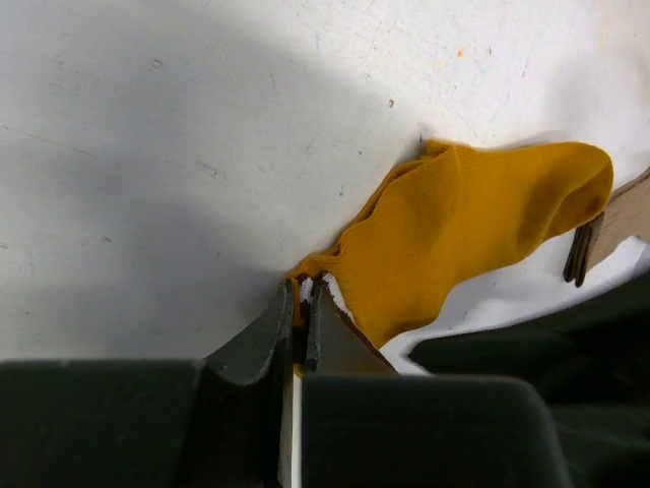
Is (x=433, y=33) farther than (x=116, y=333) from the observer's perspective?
Yes

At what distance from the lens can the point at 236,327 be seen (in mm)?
149

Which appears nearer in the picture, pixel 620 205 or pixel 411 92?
pixel 411 92

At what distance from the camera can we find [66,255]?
0.340ft

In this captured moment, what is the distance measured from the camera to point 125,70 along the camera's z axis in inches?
3.78

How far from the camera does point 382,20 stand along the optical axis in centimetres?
13.7

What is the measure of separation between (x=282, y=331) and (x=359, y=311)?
0.09m

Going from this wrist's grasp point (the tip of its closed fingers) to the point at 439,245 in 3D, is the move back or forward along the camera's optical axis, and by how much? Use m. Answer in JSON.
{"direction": "forward", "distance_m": 0.044}

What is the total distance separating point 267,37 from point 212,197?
5.0 cm

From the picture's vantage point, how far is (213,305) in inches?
5.46

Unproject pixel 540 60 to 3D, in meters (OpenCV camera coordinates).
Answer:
(0.115, -0.099, 0.209)

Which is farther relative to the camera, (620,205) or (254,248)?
(620,205)

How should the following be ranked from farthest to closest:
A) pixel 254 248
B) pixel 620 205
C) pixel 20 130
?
pixel 620 205 → pixel 254 248 → pixel 20 130

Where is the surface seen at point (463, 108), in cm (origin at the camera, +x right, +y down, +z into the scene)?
(6.5, -6.4, 18.4)

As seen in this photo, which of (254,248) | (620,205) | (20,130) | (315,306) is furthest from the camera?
(620,205)

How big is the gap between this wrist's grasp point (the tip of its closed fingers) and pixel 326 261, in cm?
1.6

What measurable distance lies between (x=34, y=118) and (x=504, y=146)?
8.35 inches

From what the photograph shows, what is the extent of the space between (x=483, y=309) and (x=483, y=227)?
0.09m

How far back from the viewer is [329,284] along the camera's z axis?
6.31 inches

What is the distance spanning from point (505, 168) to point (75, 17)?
0.20 meters

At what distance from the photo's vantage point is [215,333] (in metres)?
0.14

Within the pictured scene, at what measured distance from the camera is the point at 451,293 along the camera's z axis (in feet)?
0.81

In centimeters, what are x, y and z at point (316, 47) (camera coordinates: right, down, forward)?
(-0.2, -6.3, 12.5)

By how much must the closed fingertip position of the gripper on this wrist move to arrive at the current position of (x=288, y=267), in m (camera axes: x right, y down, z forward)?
(-0.007, -0.009, 0.005)

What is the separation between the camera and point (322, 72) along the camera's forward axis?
130 mm

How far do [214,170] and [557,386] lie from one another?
0.19 meters

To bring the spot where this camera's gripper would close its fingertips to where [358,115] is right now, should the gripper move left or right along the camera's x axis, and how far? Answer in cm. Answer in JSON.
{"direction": "right", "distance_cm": 1.9}
